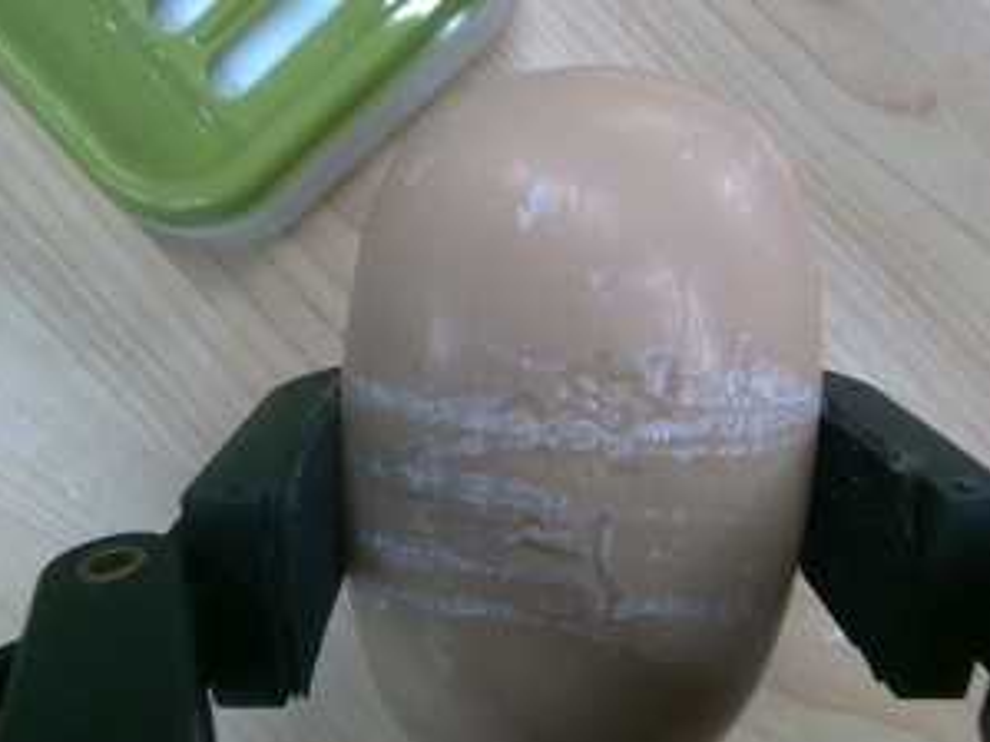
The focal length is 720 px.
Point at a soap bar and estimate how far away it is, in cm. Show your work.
Pixel: (581, 369)
Endpoints: (346, 430), (812, 430)
Size in pixels = 812 − 346 = 466 px
Actual size ≈ 5.2 cm
Depth = focal length × actual size ÷ size in pixels = 720 × 5.2 ÷ 466 = 8.0 cm
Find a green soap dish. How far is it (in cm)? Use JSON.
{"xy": [216, 104], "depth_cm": 15.2}
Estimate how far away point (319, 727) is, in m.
0.17
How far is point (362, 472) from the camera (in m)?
0.08
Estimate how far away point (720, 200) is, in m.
0.07
